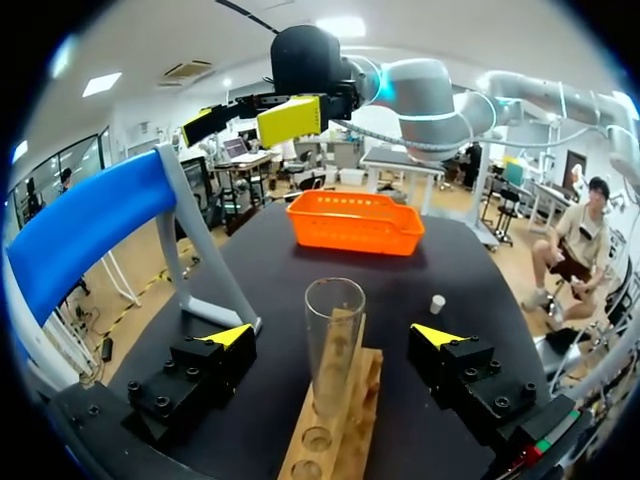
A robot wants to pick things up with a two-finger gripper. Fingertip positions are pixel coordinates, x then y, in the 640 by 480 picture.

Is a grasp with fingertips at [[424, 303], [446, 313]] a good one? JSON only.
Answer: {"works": true}

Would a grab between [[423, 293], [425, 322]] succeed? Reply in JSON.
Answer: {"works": false, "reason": "slips"}

